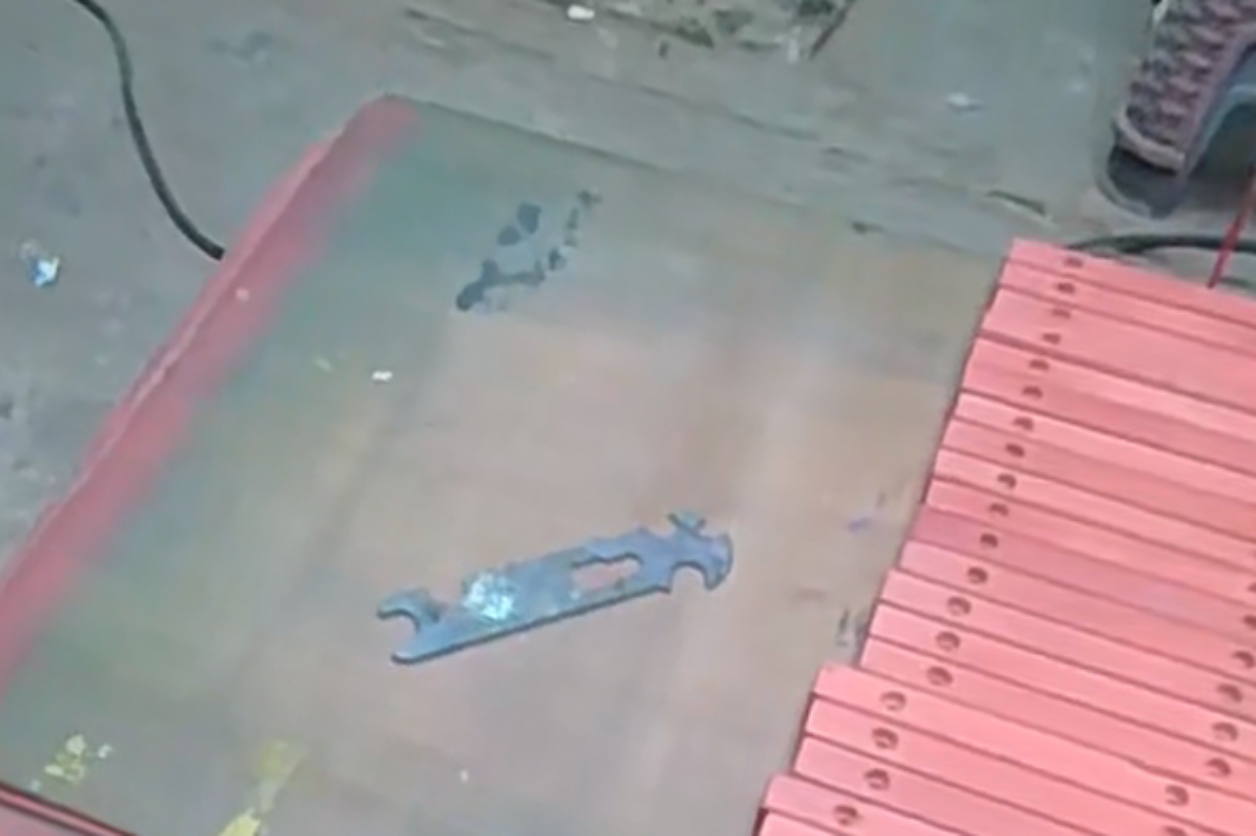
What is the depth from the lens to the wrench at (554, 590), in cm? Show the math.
Edge pixels: (381, 619), (725, 532)
Physical span parallel to the image plane ≈ 13.7 cm
Span in pixels = √((725 − 381)² + (619 − 532)²) = 355 px
Focal length ≈ 1530 px
Distance from the camera = focal length × physical span / span in pixels = 1530 × 13.7 / 355 = 59.0 cm
